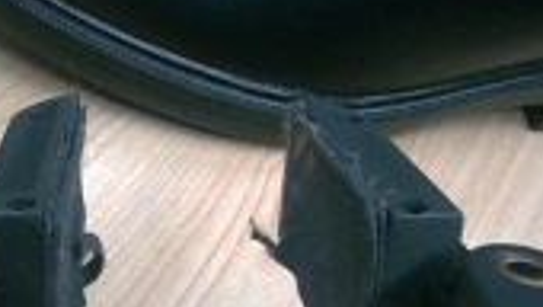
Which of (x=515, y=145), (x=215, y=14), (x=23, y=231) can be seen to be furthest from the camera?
(x=515, y=145)

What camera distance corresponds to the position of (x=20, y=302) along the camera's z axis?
0.073 metres

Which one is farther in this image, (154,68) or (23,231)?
(154,68)

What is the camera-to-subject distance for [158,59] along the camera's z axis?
0.561 feet

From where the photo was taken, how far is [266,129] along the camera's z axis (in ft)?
0.616

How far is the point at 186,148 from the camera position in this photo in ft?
0.615

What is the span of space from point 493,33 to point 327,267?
0.119 metres

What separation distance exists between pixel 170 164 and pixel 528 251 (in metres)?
0.114

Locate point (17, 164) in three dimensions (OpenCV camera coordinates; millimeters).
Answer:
(-31, 1, 81)

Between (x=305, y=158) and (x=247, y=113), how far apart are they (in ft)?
0.269

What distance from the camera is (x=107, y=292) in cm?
15.6

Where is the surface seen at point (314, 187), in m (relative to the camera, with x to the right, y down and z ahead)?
(0.005, 0.005, 0.098)

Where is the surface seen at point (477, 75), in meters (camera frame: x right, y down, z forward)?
(0.054, -0.022, 0.205)

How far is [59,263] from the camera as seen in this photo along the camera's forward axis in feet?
0.249

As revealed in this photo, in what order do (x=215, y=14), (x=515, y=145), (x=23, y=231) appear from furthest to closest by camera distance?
(x=515, y=145)
(x=215, y=14)
(x=23, y=231)

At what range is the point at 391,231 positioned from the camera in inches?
3.16

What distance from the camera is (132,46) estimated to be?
0.169m

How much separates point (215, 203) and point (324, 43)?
0.160 ft

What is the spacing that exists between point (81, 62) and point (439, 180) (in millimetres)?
110

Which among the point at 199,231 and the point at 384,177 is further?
the point at 199,231

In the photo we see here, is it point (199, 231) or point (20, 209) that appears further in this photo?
point (199, 231)

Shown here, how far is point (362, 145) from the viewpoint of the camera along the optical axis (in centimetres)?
9.6
